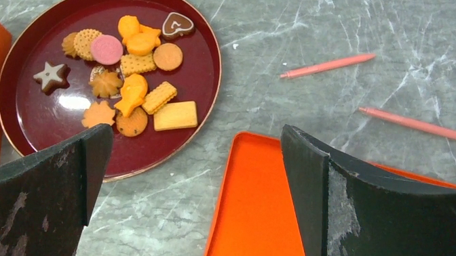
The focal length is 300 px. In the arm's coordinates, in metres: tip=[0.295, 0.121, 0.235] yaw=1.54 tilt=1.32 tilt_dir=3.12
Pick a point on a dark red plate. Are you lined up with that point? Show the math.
Dark red plate: pixel (41, 118)
Spot straight below the gripper: (212, 192)
Gap right in the image ≈ -0.231 m
Gap up in the image ≈ 0.095 m
Image right, in the arm's axes = (cos(yaw), sin(yaw)) = (cos(1.54), sin(1.54)) = (0.031, 1.000)
Image up, in the arm's axes = (-sin(yaw), cos(yaw)) = (-1.000, 0.031)
Move = gap right × image right + gap up × image up = -0.231 × (0.031, 1.000) + 0.095 × (-1.000, 0.031) = (-0.102, -0.228) m
New position = tip + move = (0.295, 0.121) + (-0.102, -0.228) = (0.193, -0.107) m
Length of the move = √((-0.102)² + (-0.228)²) = 0.250 m
Lined up (within 0.02 m)? 0.250 ≥ 0.02, so no
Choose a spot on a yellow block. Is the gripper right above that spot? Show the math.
Yellow block: pixel (175, 116)
Spot straight below the gripper: (212, 192)
Gap right in the image ≈ -0.047 m
Gap up in the image ≈ 0.092 m
Image right, in the arm's axes = (cos(yaw), sin(yaw)) = (cos(1.54), sin(1.54)) = (0.031, 1.000)
Image up, in the arm's axes = (-sin(yaw), cos(yaw)) = (-1.000, 0.031)
Move = gap right × image right + gap up × image up = -0.047 × (0.031, 1.000) + 0.092 × (-1.000, 0.031) = (-0.093, -0.044) m
New position = tip + move = (0.295, 0.121) + (-0.093, -0.044) = (0.202, 0.077) m
Length of the move = √((-0.093)² + (-0.044)²) = 0.103 m
Lined up (within 0.02 m)? 0.103 ≥ 0.02, so no
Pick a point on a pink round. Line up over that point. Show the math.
Pink round: pixel (107, 50)
Spot straight below the gripper: (212, 192)
Gap right in the image ≈ -0.148 m
Gap up in the image ≈ 0.191 m
Image right, in the arm's axes = (cos(yaw), sin(yaw)) = (cos(1.54), sin(1.54)) = (0.031, 1.000)
Image up, in the arm's axes = (-sin(yaw), cos(yaw)) = (-1.000, 0.031)
Move = gap right × image right + gap up × image up = -0.148 × (0.031, 1.000) + 0.191 × (-1.000, 0.031) = (-0.196, -0.142) m
New position = tip + move = (0.295, 0.121) + (-0.196, -0.142) = (0.099, -0.021) m
Length of the move = √((-0.196)² + (-0.142)²) = 0.242 m
Lined up before the move (within 0.02 m)? 0.242 ≥ 0.02, so no
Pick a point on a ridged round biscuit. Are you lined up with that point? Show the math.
Ridged round biscuit: pixel (85, 36)
Spot straight below the gripper: (212, 192)
Gap right in the image ≈ -0.181 m
Gap up in the image ≈ 0.209 m
Image right, in the arm's axes = (cos(yaw), sin(yaw)) = (cos(1.54), sin(1.54)) = (0.031, 1.000)
Image up, in the arm's axes = (-sin(yaw), cos(yaw)) = (-1.000, 0.031)
Move = gap right × image right + gap up × image up = -0.181 × (0.031, 1.000) + 0.209 × (-1.000, 0.031) = (-0.215, -0.175) m
New position = tip + move = (0.295, 0.121) + (-0.215, -0.175) = (0.080, -0.054) m
Length of the move = √((-0.215)² + (-0.175)²) = 0.277 m
Lined up (within 0.02 m)? 0.277 ≥ 0.02, so no
